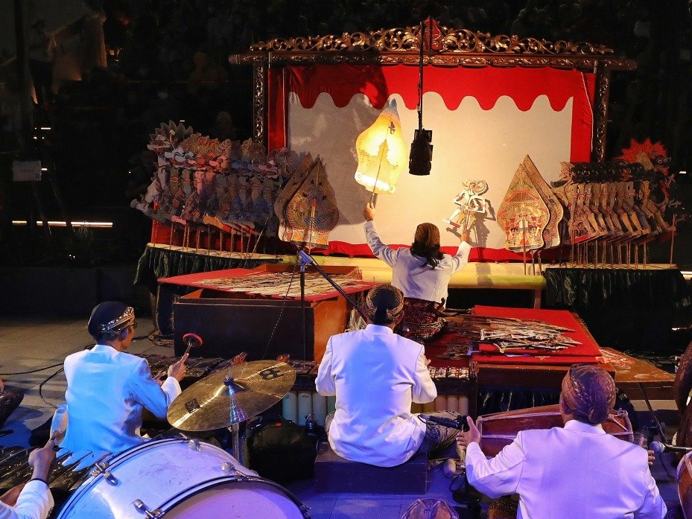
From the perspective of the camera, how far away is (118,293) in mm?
10967

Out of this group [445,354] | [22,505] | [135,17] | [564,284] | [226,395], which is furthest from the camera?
[135,17]

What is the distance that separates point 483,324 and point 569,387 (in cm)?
389

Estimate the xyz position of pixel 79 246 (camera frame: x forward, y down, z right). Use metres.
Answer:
(11.74, -0.17, -3.84)

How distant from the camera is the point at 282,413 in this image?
614 cm

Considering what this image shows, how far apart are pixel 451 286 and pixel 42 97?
807 centimetres

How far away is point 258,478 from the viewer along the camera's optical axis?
310 cm

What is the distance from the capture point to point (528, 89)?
31.6 ft

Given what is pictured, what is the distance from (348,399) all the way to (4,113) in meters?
10.3

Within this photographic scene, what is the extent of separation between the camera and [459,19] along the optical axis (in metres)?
12.5

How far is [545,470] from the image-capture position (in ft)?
10.7

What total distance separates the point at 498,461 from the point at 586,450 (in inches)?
17.6

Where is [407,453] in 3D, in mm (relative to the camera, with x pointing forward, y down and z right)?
(4872, 1258, 405)

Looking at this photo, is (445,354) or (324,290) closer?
(445,354)

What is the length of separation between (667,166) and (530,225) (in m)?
1.76

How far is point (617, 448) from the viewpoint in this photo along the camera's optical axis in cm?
322

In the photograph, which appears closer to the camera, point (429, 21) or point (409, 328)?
point (409, 328)

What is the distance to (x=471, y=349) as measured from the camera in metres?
6.24

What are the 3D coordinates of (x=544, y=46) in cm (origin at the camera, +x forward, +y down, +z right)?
(932, -263, 246)

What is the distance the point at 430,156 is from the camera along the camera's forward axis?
28.8 ft

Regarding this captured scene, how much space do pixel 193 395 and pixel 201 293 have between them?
347 cm

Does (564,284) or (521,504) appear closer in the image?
(521,504)

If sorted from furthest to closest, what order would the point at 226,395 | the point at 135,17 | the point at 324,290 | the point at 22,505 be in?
the point at 135,17, the point at 324,290, the point at 226,395, the point at 22,505
